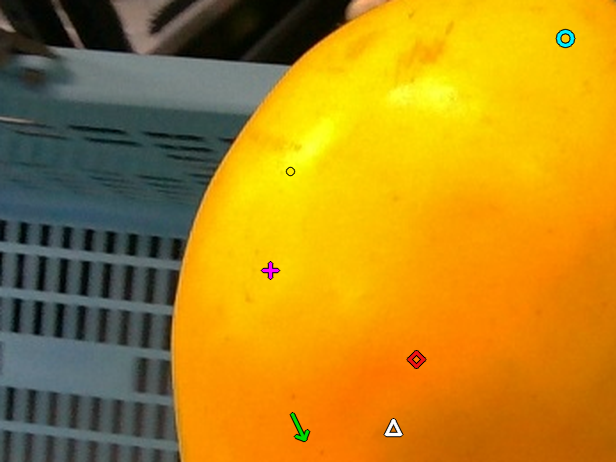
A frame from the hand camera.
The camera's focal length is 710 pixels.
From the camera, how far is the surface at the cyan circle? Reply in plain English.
Approximately 6.8 centimeters.
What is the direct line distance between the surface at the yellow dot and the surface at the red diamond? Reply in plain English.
Looks like 2.1 centimeters.
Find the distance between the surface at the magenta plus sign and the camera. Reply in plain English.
Approximately 6.5 centimeters.
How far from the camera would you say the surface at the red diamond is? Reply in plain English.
It's roughly 5.9 centimeters from the lens.
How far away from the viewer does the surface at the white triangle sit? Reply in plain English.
The depth is 5.9 centimeters.
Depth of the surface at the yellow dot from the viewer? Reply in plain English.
About 6.7 centimeters from the camera.
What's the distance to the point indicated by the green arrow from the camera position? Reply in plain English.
Roughly 6.1 centimeters from the viewpoint.
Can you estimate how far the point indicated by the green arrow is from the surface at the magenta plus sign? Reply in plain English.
approx 1.5 centimeters
